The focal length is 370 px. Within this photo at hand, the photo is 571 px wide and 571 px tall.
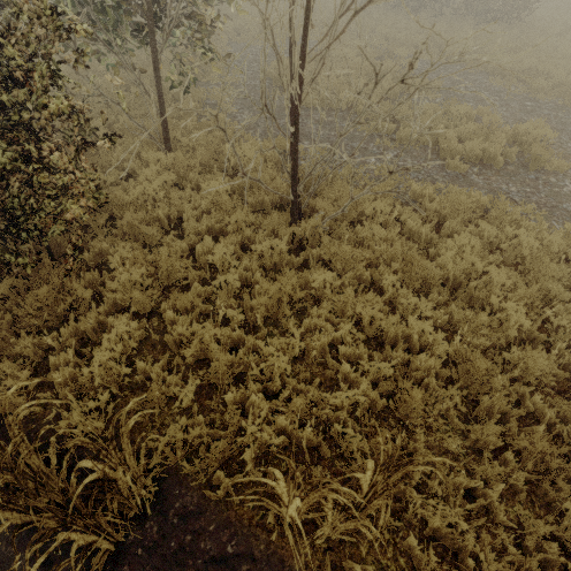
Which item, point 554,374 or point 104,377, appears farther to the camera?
point 554,374

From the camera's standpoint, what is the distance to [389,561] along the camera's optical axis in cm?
364

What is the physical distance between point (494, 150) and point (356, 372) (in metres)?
7.43

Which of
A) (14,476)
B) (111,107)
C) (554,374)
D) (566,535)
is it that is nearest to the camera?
(14,476)

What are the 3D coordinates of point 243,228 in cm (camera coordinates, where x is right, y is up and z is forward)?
(-74, 100, 631)

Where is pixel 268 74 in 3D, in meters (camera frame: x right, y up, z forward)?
(-0.63, 7.77, 13.11)

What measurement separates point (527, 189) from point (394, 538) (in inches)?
319

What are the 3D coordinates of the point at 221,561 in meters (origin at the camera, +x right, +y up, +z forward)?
(-0.60, -2.56, 3.56)

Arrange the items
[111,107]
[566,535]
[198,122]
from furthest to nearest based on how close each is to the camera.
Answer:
[111,107]
[198,122]
[566,535]

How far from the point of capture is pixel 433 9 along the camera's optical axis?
20.6m

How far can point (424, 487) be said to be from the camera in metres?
4.09

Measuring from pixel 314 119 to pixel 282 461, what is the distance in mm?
9552

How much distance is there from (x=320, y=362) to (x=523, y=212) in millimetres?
5958

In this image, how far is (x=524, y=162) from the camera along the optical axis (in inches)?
372

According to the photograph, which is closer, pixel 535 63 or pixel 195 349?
pixel 195 349

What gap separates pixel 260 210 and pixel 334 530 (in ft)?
18.1

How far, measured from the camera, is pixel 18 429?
9.90ft

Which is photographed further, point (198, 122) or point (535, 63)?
point (535, 63)

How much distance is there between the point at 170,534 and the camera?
3669 millimetres

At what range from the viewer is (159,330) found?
5.25 metres

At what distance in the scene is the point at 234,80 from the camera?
41.8ft

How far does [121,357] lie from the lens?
493 cm

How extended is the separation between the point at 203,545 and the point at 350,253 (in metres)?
4.10
